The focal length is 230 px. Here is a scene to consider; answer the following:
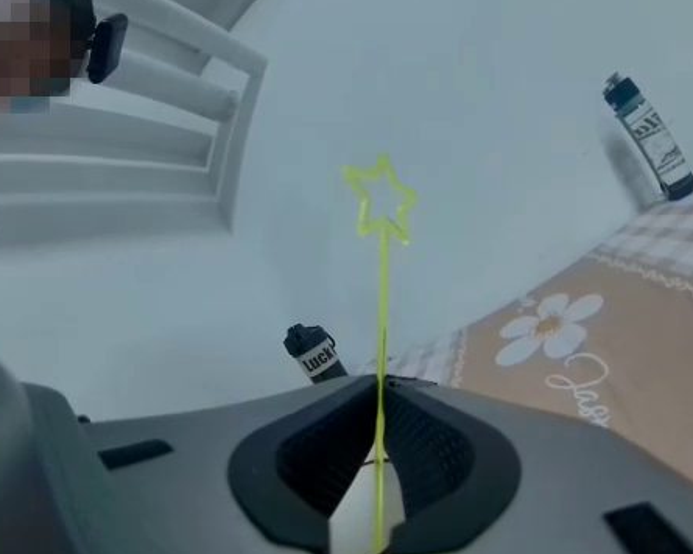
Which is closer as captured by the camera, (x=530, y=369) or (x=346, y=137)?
(x=530, y=369)

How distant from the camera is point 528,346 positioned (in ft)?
0.889

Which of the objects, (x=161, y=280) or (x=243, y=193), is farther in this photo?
(x=243, y=193)

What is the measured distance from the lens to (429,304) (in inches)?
21.73

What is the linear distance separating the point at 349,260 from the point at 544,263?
0.482 m

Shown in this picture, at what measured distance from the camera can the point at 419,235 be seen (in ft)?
1.756

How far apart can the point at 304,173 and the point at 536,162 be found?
62.1cm

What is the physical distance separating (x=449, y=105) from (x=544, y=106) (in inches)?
8.72

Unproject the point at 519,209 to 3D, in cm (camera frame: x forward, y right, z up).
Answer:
(40.8, 36.6, 14.2)

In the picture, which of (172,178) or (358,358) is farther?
(172,178)

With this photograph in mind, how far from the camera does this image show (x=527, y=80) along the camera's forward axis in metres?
0.333

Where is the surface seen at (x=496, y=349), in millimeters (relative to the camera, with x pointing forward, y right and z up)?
(328, 238, -122)

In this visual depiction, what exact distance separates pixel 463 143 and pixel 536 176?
0.179 meters

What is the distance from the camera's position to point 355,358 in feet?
2.302

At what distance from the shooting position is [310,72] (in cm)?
61.1

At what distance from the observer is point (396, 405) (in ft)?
0.311

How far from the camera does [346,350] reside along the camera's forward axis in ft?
2.339

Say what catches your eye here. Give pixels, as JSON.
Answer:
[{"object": "star stick", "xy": [382, 302]}]
